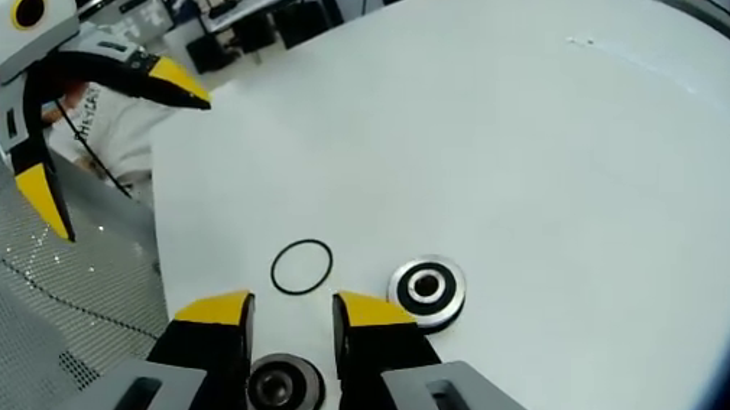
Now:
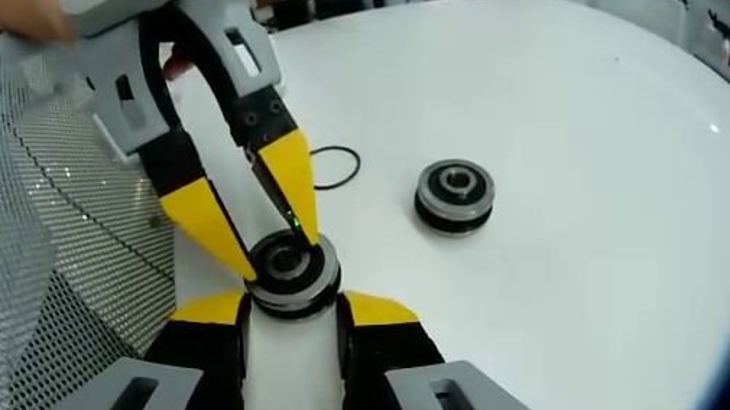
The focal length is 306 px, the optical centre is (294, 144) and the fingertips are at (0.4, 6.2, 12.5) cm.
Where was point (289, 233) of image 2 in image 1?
[271, 360]
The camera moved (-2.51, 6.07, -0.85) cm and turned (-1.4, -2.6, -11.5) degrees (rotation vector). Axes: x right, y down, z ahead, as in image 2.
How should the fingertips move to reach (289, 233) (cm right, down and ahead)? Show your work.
Match in image 1: (271, 360)
Lens distortion: too large to triangulate
Depth by eye ≈ 13.8 cm
Right of the camera = (x - centre x) * depth / focal length = (289 - 294) * 13.8 / 306 = -0.2 cm
Down from the camera = (y - centre y) * depth / focal length = (233 - 144) * 13.8 / 306 = 4.0 cm
Offset = (right, down, depth) - fingertips = (-0.2, 4.0, 13.8) - (0.4, 6.2, 12.5) = (-0.6, -2.2, 1.3) cm
Between the fingers? no
